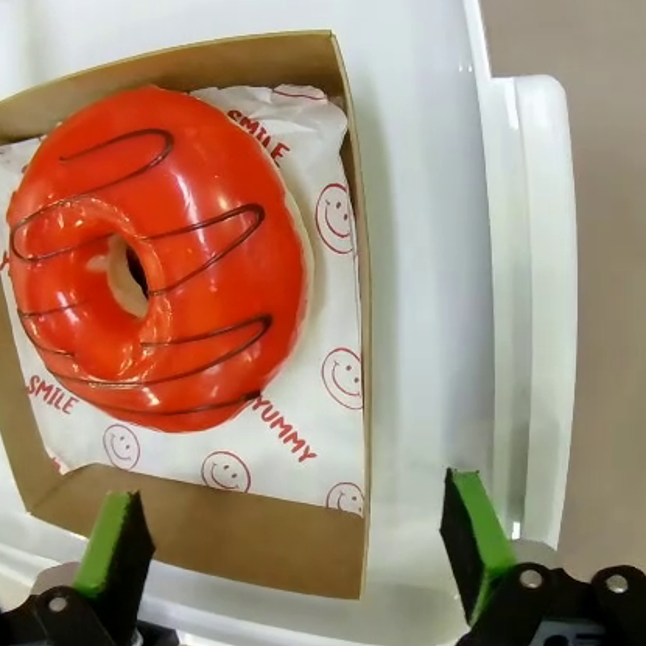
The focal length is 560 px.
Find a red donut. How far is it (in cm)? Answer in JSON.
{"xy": [159, 259], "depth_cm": 12.6}
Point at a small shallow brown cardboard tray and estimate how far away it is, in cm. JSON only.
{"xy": [256, 539], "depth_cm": 16.8}
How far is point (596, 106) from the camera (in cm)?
11.3
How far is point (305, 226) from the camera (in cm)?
14.2
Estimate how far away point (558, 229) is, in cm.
10.4
